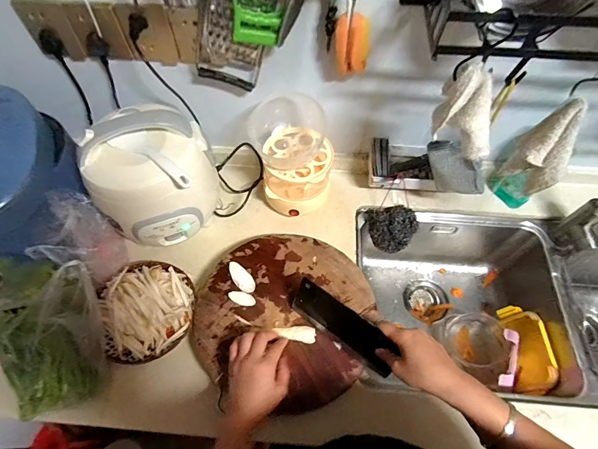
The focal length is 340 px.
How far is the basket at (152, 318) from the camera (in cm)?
62.9
